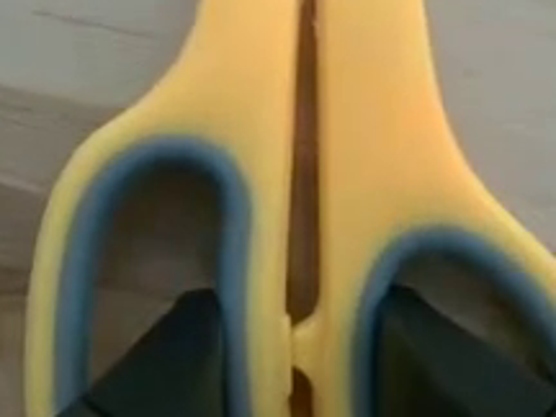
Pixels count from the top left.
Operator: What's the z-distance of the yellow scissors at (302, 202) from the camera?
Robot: 107 millimeters
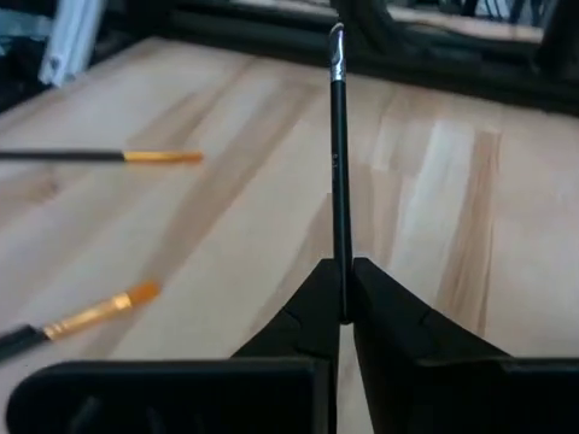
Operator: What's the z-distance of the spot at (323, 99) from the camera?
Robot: 293 millimeters
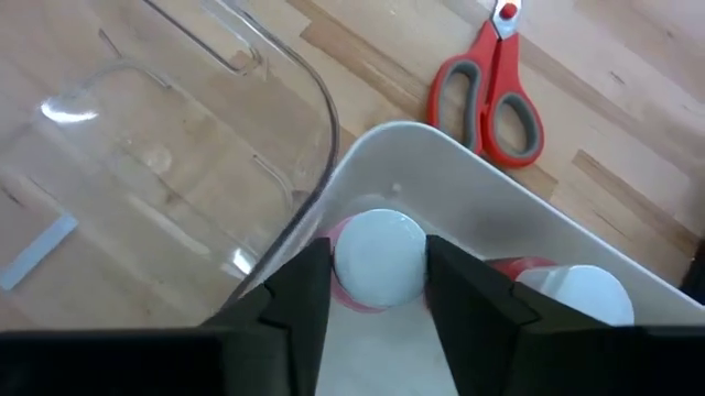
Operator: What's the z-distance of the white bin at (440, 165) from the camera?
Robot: 145 millimeters
